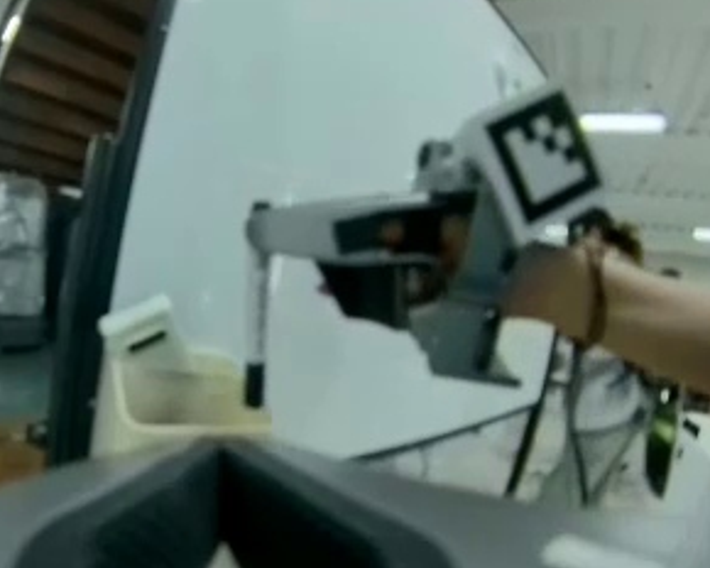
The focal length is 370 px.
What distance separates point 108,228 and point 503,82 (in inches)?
31.88

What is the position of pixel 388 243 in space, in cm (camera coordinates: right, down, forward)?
(1.7, -2.0, 19.5)

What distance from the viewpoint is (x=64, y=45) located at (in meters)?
1.538

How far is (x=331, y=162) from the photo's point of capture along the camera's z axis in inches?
16.42

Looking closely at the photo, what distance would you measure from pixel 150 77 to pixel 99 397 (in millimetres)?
289

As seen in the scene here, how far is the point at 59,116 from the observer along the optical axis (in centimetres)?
187.5

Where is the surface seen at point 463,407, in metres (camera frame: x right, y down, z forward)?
(0.213, 0.231, 0.725)

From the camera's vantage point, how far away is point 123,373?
0.223 meters

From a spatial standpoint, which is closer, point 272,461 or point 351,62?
point 272,461

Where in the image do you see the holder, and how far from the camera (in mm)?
(162,395), 250 mm

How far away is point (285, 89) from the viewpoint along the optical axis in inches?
14.24

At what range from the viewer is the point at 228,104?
0.316 meters

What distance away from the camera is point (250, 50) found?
32.7 cm

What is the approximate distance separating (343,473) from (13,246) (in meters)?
2.377

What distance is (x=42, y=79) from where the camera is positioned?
1576 millimetres

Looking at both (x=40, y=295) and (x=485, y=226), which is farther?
(x=40, y=295)

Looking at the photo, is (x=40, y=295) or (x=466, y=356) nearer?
(x=466, y=356)

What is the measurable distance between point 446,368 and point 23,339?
2387 mm
